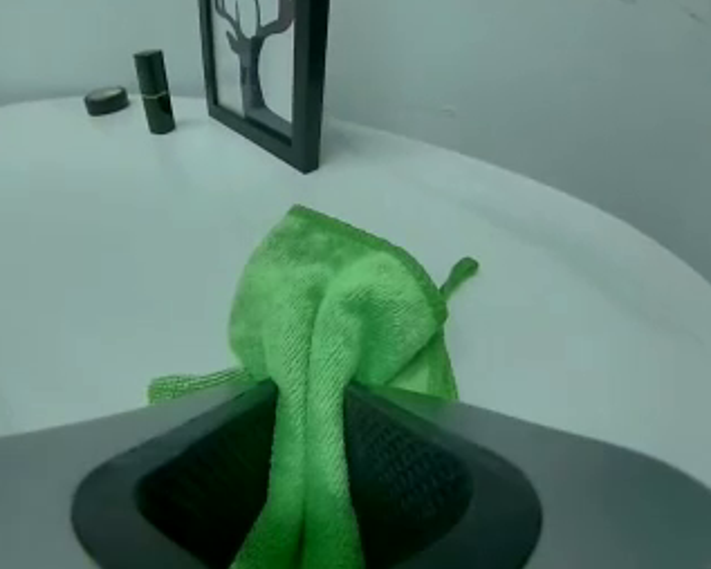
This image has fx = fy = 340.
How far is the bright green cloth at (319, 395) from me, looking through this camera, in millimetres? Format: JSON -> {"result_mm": 113}
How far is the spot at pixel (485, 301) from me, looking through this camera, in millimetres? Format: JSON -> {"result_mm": 173}
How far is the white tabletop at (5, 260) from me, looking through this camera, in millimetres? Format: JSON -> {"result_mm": 142}
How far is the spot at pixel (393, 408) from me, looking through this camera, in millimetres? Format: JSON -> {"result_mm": 99}
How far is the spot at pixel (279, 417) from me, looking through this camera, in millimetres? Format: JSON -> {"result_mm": 113}
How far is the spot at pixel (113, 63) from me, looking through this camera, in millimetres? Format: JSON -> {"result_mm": 293}
